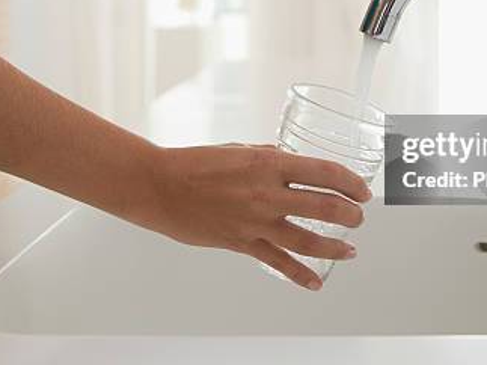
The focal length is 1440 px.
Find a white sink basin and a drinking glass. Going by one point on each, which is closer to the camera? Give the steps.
White sink basin: pixel (352, 297), depth ≈ 117.7 cm
Drinking glass: pixel (330, 142), depth ≈ 91.9 cm
Comparison: 91.9 < 117.7
Closer to the camera: drinking glass
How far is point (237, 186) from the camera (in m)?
0.809
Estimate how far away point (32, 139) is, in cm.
81.8
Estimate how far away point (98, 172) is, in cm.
82.1
